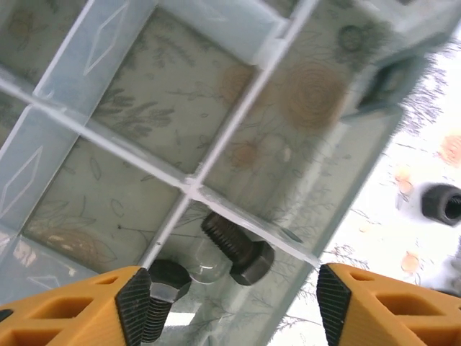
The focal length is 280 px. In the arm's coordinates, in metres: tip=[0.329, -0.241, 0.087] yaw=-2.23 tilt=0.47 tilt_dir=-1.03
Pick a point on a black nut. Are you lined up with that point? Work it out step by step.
Black nut: pixel (441, 202)
Spot straight below the gripper: (214, 240)
Gap right in the image ≈ 0.140 m
Gap up in the image ≈ 0.015 m
Image right, in the arm's axes = (cos(yaw), sin(yaw)) = (cos(-2.23), sin(-2.23)) = (-0.612, -0.790)
Image up, in the arm's axes = (-sin(yaw), cos(yaw)) = (0.790, -0.612)
Move = gap right * image right + gap up * image up = 0.140 * (-0.612, -0.790) + 0.015 * (0.790, -0.612) = (-0.074, -0.120) m
Goal = tip + move = (0.329, -0.241) + (-0.074, -0.120) = (0.255, -0.361) m
Distance to move = sqrt((-0.074)^2 + (-0.120)^2) = 0.141 m
Lined up (within 0.02 m)? 0.141 >= 0.02, so no
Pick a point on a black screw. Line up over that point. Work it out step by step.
Black screw: pixel (252, 257)
Spot straight below the gripper: (214, 240)
Gap right in the image ≈ 0.020 m
Gap up in the image ≈ -0.009 m
Image right, in the arm's axes = (cos(yaw), sin(yaw)) = (cos(-2.23), sin(-2.23)) = (-0.612, -0.790)
Image up, in the arm's axes = (-sin(yaw), cos(yaw)) = (0.790, -0.612)
Move = gap right * image right + gap up * image up = 0.020 * (-0.612, -0.790) + (-0.009) * (0.790, -0.612) = (-0.019, -0.010) m
Goal = tip + move = (0.329, -0.241) + (-0.019, -0.010) = (0.310, -0.251) m
Distance to move = sqrt((-0.019)^2 + (-0.010)^2) = 0.021 m
Lined up already (within 0.02 m)? 0.021 >= 0.02, so no
